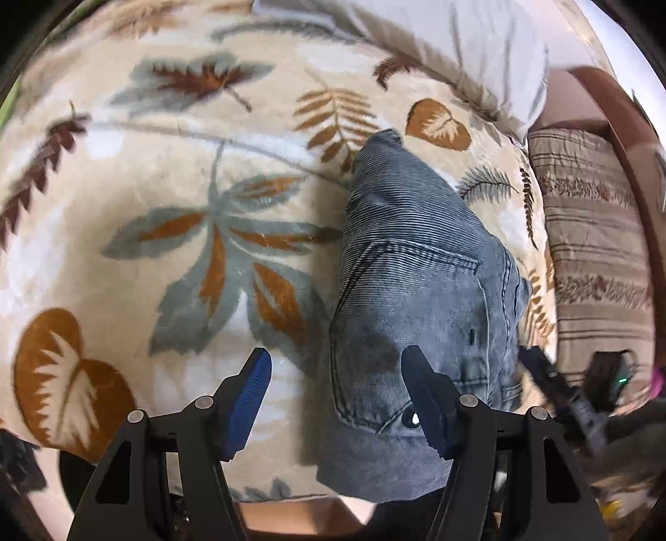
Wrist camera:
### How far off is the surface at (344, 134) from whoever took this picture in metres?
The depth is 0.242 m.

### What's the depth to the surface at (350, 82) in metres?
The surface at (350, 82) sits about 0.271 m away.

### Need the closer of the surface at (287, 241) and the surface at (341, 451) to the camera.
The surface at (341, 451) is nearer the lens.

### How far from the camera would you say the surface at (304, 351) is in metres?
I'd say 0.177 m.

